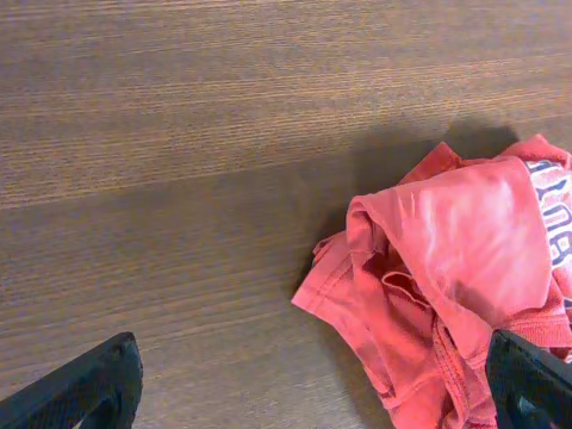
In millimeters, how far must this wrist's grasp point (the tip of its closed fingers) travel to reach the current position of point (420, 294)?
153

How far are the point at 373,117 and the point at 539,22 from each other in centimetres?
20.3

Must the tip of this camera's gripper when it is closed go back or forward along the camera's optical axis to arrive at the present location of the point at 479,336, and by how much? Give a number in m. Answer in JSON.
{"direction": "forward", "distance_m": 0.106}

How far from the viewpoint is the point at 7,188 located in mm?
245

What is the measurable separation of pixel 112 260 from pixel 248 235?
0.087 metres

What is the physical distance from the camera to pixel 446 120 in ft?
1.028

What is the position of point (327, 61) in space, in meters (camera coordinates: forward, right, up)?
(0.294, 0.032, 0.117)

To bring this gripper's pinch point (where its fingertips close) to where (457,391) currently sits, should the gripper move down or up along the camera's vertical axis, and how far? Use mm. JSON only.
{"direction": "down", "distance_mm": 66}

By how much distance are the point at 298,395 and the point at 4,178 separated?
23.5 centimetres

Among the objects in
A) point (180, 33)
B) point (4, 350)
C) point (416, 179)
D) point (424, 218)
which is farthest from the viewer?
point (416, 179)

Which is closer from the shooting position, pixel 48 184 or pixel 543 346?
pixel 543 346

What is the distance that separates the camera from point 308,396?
10.85 inches

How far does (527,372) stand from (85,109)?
272 millimetres

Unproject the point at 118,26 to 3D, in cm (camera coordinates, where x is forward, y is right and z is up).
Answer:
(26.3, -11.0, 12.4)

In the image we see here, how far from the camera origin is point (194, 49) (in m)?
0.273

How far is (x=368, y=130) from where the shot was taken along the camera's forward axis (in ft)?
0.977

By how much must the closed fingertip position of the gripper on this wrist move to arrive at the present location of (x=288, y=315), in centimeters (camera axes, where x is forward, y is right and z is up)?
(18.1, -0.4, -3.8)

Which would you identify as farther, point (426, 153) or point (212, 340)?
point (426, 153)

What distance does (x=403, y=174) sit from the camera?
0.990 feet

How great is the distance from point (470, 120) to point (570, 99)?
0.120 meters

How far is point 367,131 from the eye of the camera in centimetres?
29.7

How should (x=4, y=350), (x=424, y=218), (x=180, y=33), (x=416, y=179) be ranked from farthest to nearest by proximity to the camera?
(x=416, y=179)
(x=180, y=33)
(x=4, y=350)
(x=424, y=218)

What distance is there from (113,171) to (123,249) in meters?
0.051

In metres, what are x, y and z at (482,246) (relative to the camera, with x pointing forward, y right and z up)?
(0.221, 0.117, -0.019)

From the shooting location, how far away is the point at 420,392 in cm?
22.9

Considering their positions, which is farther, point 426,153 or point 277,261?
point 426,153

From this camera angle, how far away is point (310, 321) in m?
0.280
